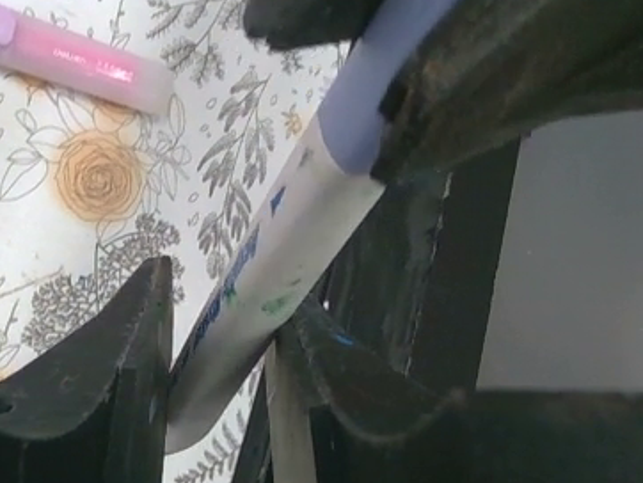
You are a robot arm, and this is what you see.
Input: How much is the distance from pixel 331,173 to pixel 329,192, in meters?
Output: 0.003
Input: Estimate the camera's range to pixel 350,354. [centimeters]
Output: 9.6
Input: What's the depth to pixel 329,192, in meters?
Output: 0.082
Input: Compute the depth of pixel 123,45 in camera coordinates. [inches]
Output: 12.0
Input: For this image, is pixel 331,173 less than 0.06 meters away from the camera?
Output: No
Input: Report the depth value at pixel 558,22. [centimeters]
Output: 6.3
